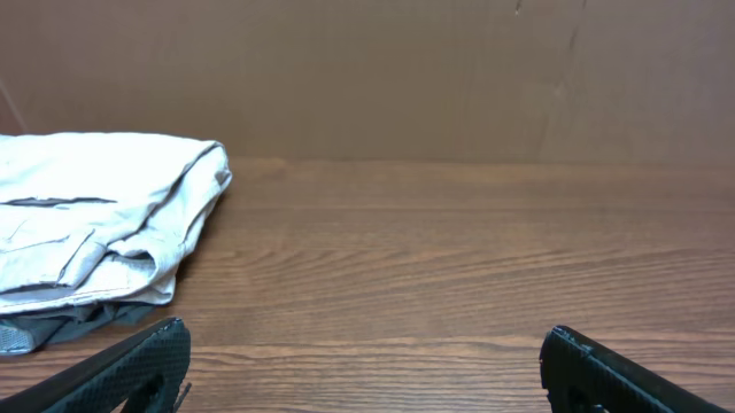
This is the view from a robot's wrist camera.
To get my fingers lined up with the fabric at pixel <110, 194>, which way and how far do I move sideways?
A. left 9.7in B. right 9.7in
A. left 9.7in

How much further along its pointing direction must the tool tip go to reach the level of the fabric at pixel <110, 194>?
A. 14.2in B. 9.9in
B. 9.9in

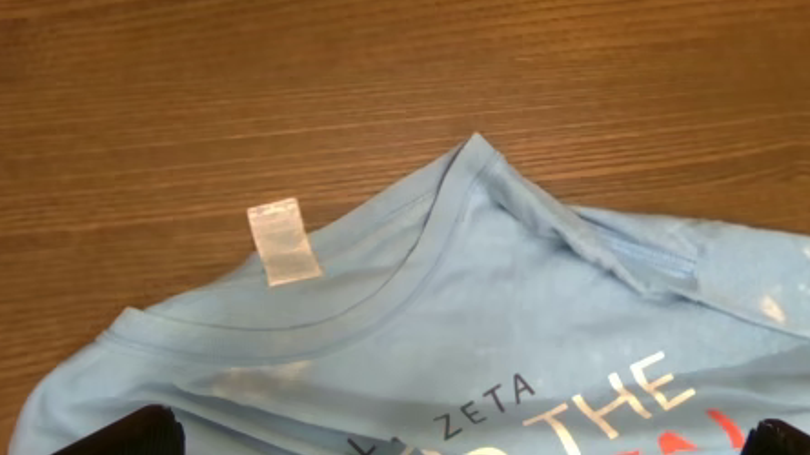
To get my fingers lined up with the small white rectangular label at pixel <275, 219>, which way and how far do I move sideways?
A. left 4.0in B. right 4.0in
A. left 4.0in

How much further along its pointing direction must the tool tip go to reach the level of the small white rectangular label at pixel <275, 219>?
A. 8.6in B. 4.7in
A. 8.6in

